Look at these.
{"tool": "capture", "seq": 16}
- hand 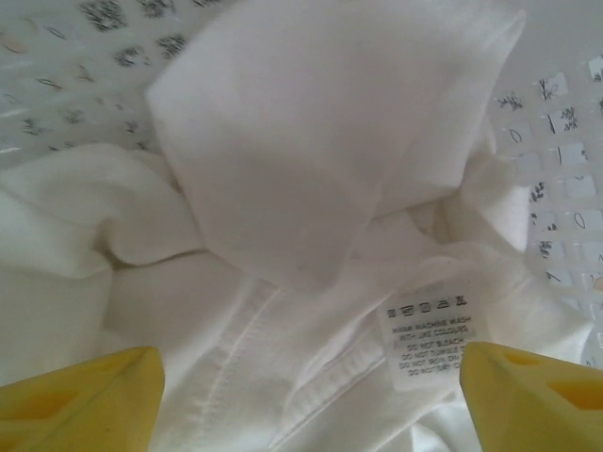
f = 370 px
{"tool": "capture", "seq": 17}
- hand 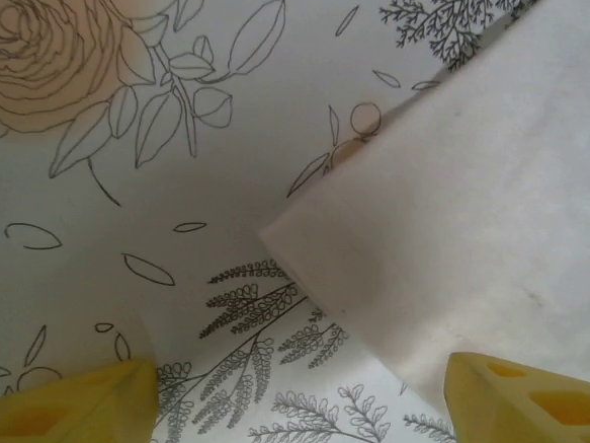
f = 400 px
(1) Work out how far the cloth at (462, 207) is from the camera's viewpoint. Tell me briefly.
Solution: Maybe 11 cm.
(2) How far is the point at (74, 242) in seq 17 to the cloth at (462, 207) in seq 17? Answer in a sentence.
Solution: I'd say 10 cm.
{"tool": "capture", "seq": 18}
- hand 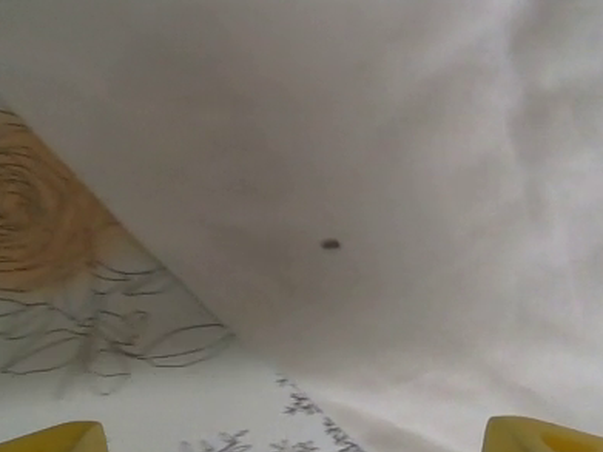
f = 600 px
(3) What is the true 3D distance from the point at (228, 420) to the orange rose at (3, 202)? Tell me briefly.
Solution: Straight line: 7 cm.
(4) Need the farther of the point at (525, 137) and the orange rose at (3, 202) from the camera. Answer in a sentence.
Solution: The point at (525, 137) is more distant.
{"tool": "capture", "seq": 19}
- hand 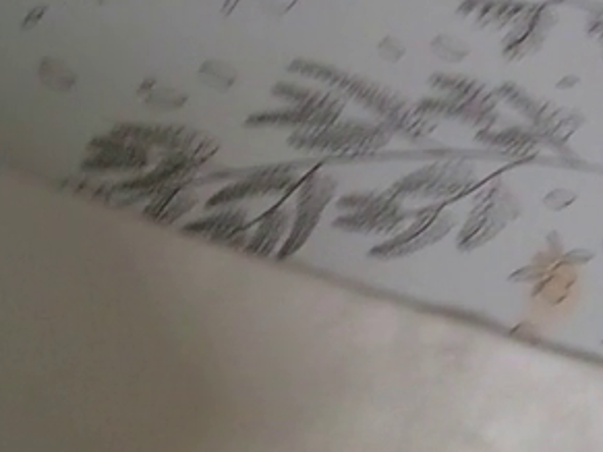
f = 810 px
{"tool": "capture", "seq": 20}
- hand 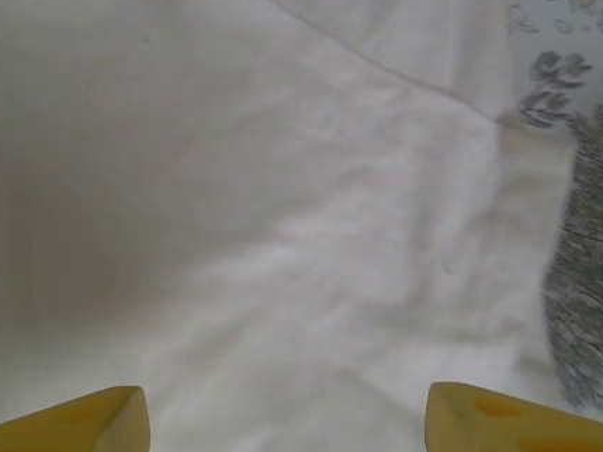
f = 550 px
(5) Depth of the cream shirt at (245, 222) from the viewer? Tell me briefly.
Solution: Around 17 cm.
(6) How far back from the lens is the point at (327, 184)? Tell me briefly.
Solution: Roughly 18 cm.
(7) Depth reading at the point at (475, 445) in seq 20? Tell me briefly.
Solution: Roughly 7 cm.
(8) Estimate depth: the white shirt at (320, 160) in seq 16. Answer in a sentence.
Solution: It's about 9 cm away.
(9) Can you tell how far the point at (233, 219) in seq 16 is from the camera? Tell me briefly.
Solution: Roughly 10 cm from the viewpoint.
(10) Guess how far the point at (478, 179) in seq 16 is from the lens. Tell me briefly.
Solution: 13 cm from the camera.
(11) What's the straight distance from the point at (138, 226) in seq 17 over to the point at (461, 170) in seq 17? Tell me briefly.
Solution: About 8 cm.
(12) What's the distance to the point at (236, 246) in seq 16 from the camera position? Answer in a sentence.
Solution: It's roughly 11 cm from the lens.
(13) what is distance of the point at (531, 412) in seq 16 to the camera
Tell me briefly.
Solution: About 7 cm.
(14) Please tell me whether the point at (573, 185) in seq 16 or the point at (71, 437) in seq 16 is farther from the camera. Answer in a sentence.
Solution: The point at (573, 185) in seq 16 is more distant.
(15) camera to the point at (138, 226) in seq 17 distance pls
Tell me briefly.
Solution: Maybe 9 cm.
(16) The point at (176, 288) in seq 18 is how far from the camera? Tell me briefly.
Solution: Approximately 13 cm.
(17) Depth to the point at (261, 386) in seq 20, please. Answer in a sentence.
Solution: The point at (261, 386) in seq 20 sits about 16 cm away.
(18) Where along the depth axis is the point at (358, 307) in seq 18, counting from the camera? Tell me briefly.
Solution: About 14 cm from the camera.
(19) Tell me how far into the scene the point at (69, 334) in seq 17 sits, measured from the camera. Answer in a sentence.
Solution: It's 9 cm away.
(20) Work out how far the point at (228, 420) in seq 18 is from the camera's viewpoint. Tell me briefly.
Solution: Somewhere near 13 cm.
